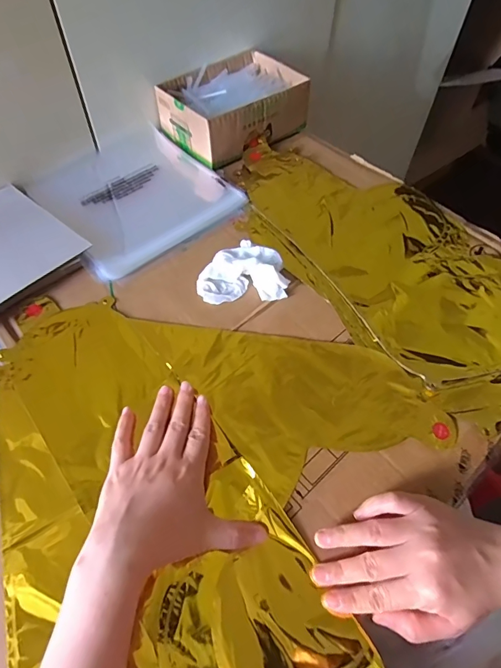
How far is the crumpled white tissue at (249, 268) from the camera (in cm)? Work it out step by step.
Edges: (196, 282), (290, 282)
Actual span ~ 10.3 cm
Span in pixels = 290 - 196 = 94 px
Focal length ~ 420 px
Distance from the camera = focal length * actual span / span in pixels = 420 * 10.3 / 94 = 46.0 cm
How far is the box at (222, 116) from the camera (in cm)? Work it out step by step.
Edges: (166, 135), (308, 78)
Actual span ~ 22.4 cm
Span in pixels = sqrt((308 - 166)**2 + (135 - 78)**2) = 153 px
Distance from the camera = focal length * actual span / span in pixels = 420 * 22.4 / 153 = 61.5 cm
